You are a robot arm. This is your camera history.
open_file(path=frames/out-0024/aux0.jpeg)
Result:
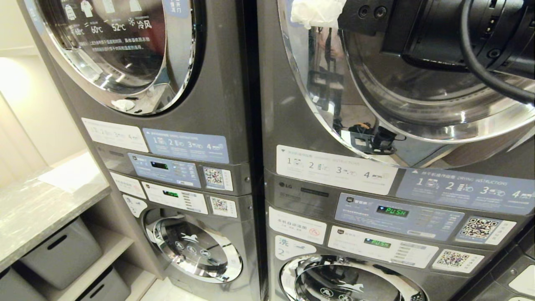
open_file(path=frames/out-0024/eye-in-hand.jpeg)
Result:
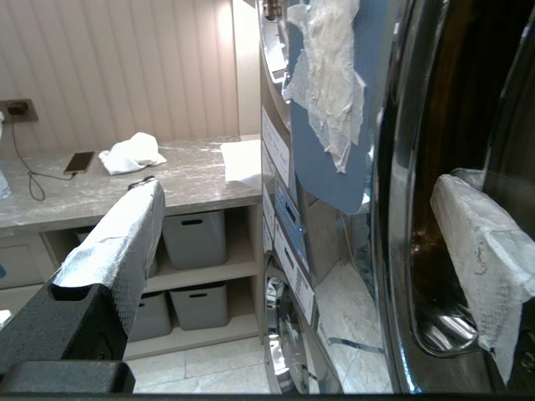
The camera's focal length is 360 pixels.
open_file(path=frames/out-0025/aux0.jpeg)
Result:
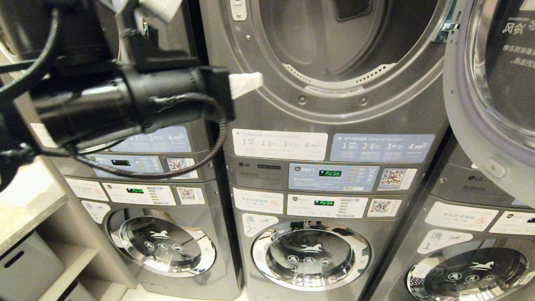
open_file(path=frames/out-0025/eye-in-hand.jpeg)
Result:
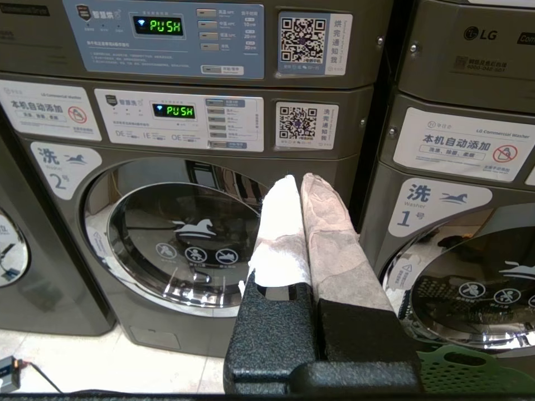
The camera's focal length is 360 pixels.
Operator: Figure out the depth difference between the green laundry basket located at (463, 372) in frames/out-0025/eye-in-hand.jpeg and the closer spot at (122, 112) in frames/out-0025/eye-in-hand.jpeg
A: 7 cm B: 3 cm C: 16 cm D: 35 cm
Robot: D
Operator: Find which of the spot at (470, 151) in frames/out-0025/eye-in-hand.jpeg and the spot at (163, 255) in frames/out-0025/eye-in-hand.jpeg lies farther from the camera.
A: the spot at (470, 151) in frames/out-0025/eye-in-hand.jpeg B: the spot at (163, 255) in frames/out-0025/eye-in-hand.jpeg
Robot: B
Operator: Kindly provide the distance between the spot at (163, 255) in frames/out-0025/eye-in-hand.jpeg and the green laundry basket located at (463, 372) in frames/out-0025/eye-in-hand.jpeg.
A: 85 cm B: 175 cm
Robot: A
